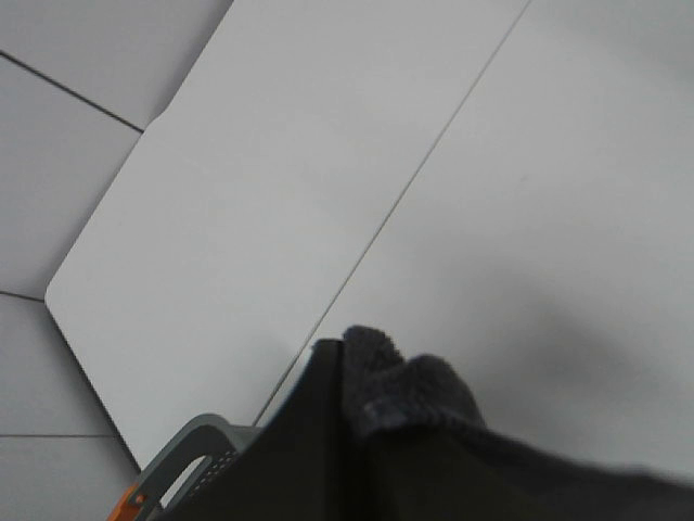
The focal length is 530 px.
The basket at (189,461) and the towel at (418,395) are 19 in apart.
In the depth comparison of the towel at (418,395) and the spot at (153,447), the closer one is the towel at (418,395).
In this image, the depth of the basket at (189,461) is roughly 20 in.
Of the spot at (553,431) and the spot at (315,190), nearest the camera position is the spot at (553,431).
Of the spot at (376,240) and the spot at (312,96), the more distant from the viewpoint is the spot at (312,96).
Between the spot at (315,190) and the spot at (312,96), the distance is 6 in.
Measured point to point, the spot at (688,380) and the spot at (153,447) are 27 in apart.
